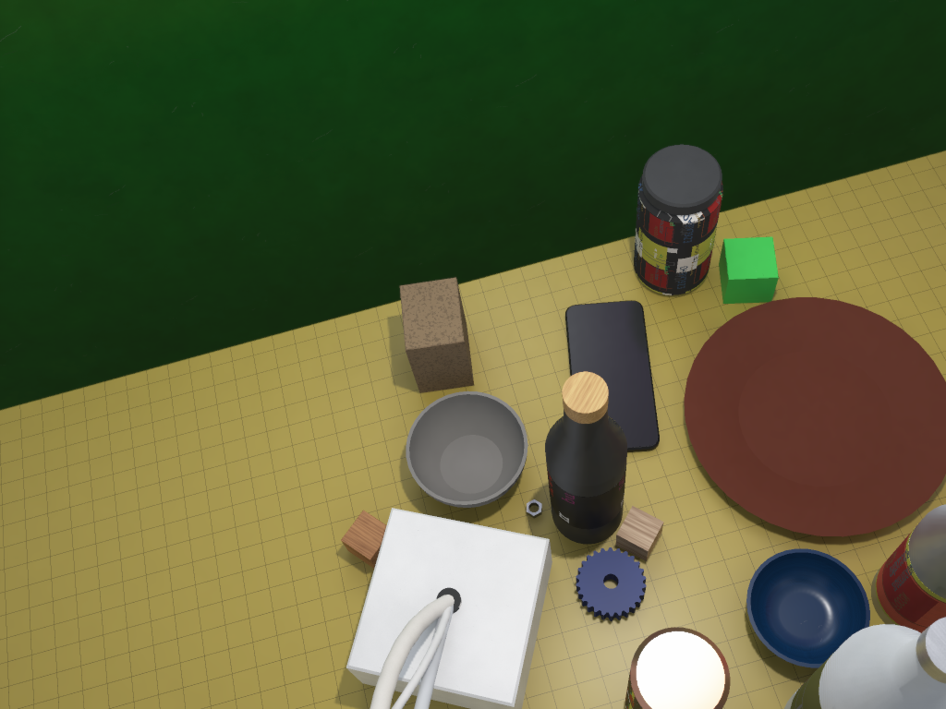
1. Please give distance of the block @ column 365, row 538 from the bowl @ column 466, row 449. Use cm. Number only.
12.2
2. Camera-wise, pixel column 870, row 694 or the bowl @ column 466, row 449, which is closer?
pixel column 870, row 694
3. Pixel column 814, row 698 or the block @ column 365, row 538, farther from camera?
block @ column 365, row 538
4. Estimate depth: the plate @ column 818, row 416. Use cm. Number only.
88.9
